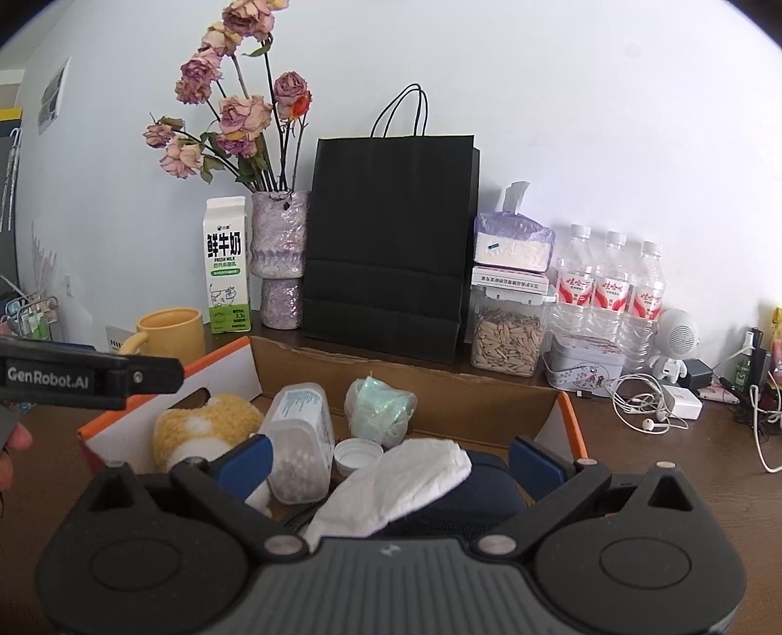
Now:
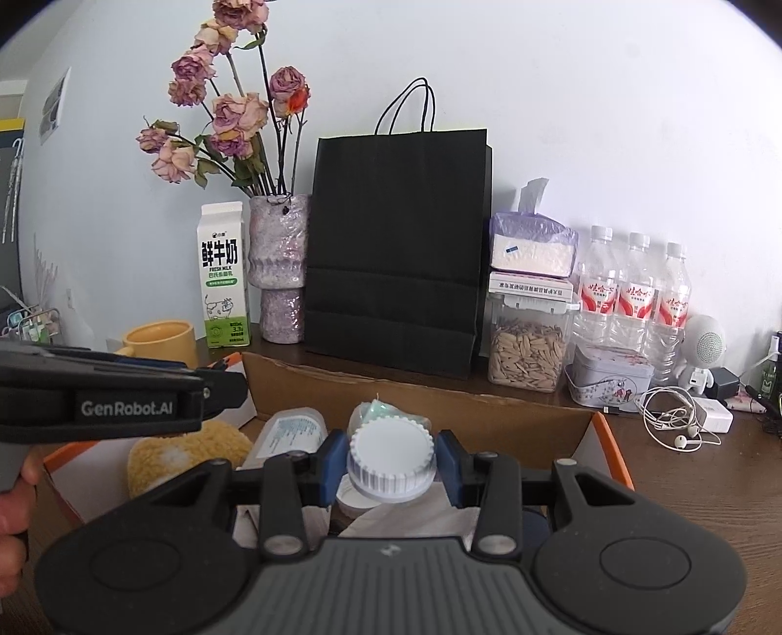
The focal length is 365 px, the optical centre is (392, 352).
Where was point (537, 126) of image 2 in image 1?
[523, 130]
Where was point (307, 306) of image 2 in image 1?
[305, 295]
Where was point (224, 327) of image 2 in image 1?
[227, 313]
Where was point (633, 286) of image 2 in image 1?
[609, 281]
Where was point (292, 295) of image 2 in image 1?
[291, 284]
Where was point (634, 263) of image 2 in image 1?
[610, 259]
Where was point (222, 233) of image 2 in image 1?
[227, 226]
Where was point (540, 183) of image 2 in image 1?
[521, 186]
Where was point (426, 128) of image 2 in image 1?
[419, 132]
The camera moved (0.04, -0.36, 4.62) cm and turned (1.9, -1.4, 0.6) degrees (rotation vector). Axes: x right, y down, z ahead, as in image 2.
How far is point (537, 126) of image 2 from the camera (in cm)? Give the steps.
Same point in image 1: (523, 130)
Lens distortion: too large to triangulate
Estimated depth ≈ 43.7 cm
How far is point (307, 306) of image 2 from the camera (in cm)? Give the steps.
Same point in image 1: (305, 295)
Lens distortion: small
Without the rotation = (305, 295) rotated by (-1.9, 1.4, -0.6) degrees = (314, 308)
Parallax in x = 314 − 307 = 7 px, too small to triangulate
Estimated depth ≈ 53.9 cm
